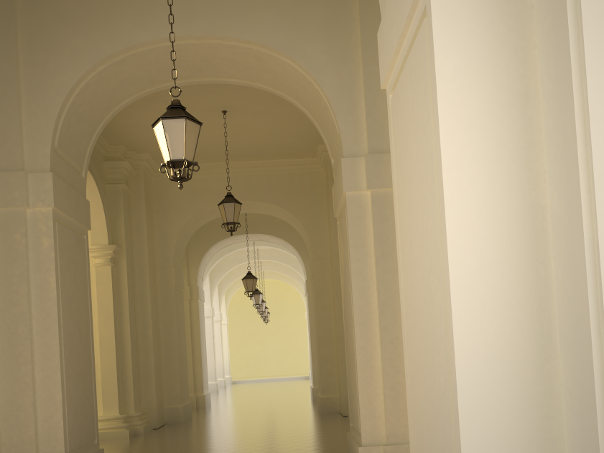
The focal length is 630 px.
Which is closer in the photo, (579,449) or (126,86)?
(579,449)

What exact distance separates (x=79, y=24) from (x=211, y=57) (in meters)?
1.66

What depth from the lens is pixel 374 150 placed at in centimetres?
801

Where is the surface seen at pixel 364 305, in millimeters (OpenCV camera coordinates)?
(773, 970, 7725)

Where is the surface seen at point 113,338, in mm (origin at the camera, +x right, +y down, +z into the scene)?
(-4192, 2467, 13793)

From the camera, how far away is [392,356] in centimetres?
751

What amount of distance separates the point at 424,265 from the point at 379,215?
159 inches

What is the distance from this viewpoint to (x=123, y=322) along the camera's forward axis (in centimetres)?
1421

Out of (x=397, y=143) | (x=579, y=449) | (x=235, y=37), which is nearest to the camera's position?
(x=579, y=449)

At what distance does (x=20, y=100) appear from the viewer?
807cm

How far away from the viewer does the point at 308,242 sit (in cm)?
1695

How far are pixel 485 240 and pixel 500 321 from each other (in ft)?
1.42

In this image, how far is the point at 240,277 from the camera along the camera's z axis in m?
34.0

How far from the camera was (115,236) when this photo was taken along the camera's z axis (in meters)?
14.6

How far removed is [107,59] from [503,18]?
598 cm

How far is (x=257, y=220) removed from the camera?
69.4 ft

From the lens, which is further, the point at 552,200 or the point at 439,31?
the point at 439,31

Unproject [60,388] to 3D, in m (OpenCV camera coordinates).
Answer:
(-2.92, 1.94, 7.43)

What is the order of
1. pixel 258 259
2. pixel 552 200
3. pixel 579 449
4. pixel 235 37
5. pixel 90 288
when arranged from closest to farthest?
1. pixel 579 449
2. pixel 552 200
3. pixel 235 37
4. pixel 90 288
5. pixel 258 259

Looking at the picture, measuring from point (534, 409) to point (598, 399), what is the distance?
1.32 feet

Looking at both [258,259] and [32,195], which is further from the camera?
[258,259]

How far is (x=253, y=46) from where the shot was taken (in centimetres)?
854

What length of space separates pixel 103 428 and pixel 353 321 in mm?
8020
